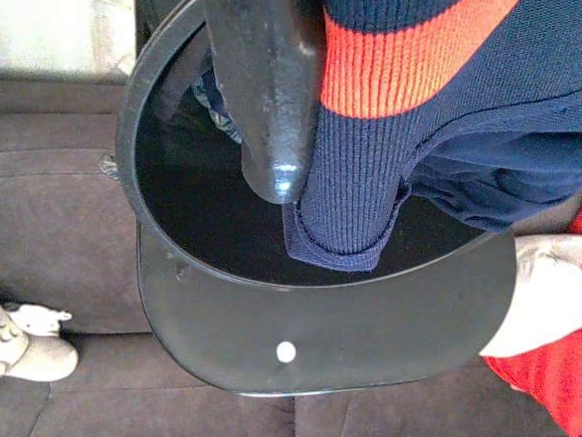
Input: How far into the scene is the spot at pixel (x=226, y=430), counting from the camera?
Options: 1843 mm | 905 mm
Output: 905 mm
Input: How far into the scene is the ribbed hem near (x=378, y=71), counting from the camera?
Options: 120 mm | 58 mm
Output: 58 mm
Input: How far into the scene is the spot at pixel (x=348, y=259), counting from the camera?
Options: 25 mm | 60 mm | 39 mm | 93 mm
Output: 93 mm
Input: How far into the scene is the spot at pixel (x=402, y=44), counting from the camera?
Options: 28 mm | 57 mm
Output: 57 mm
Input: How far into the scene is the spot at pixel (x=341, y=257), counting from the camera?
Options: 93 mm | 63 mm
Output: 93 mm
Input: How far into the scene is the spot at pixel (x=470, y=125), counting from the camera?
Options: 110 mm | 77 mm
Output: 110 mm
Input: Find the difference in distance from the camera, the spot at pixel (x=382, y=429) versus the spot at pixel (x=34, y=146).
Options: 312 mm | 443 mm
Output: 312 mm
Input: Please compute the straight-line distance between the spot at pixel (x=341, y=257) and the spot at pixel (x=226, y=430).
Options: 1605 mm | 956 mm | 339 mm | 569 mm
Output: 956 mm
